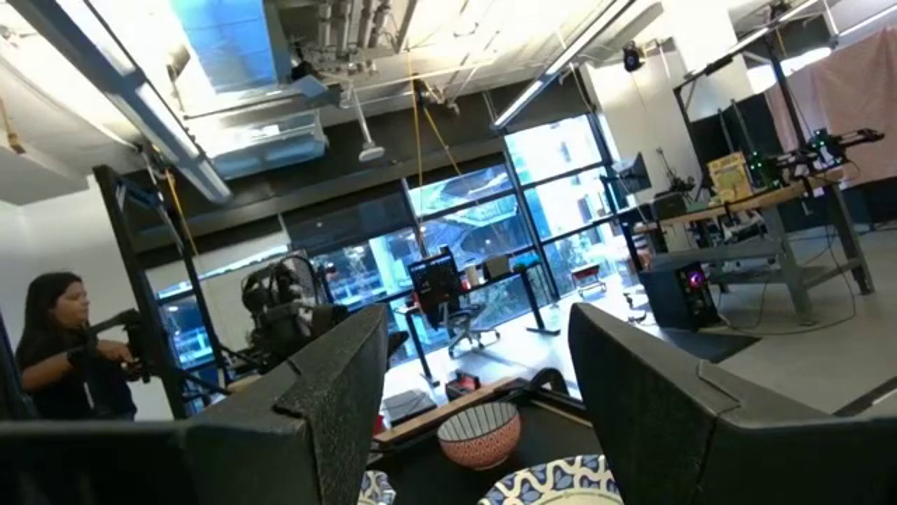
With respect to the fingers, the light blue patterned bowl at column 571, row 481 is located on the right.
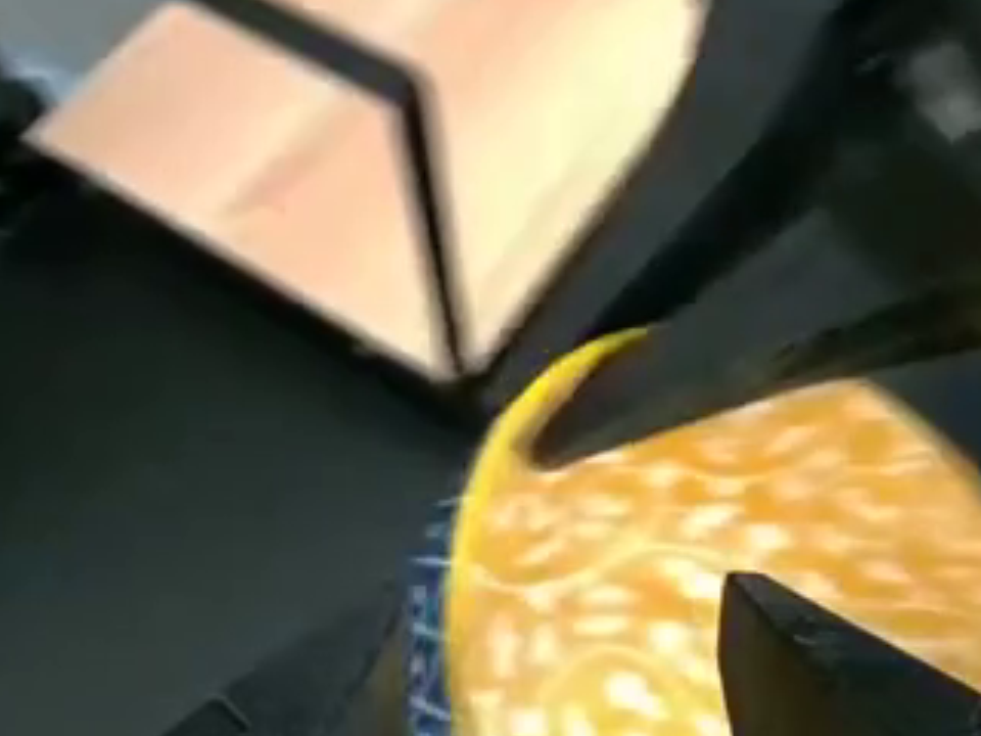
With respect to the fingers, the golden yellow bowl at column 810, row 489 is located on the right.
